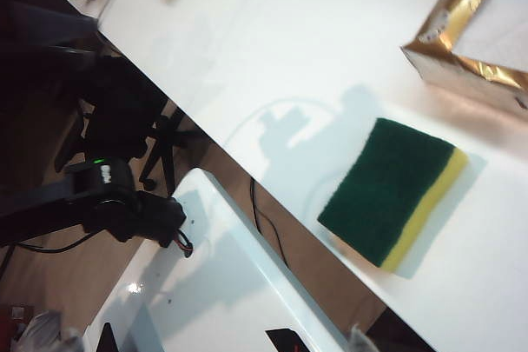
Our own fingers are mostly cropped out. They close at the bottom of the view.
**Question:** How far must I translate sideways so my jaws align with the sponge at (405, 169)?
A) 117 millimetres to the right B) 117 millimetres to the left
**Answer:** A) 117 millimetres to the right

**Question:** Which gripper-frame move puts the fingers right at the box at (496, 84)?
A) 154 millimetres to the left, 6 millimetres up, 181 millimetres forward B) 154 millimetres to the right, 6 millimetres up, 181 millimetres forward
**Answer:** B) 154 millimetres to the right, 6 millimetres up, 181 millimetres forward

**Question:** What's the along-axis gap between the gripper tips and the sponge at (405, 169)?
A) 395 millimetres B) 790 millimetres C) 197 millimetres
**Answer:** C) 197 millimetres

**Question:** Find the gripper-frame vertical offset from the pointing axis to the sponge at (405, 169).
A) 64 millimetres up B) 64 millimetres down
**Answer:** B) 64 millimetres down

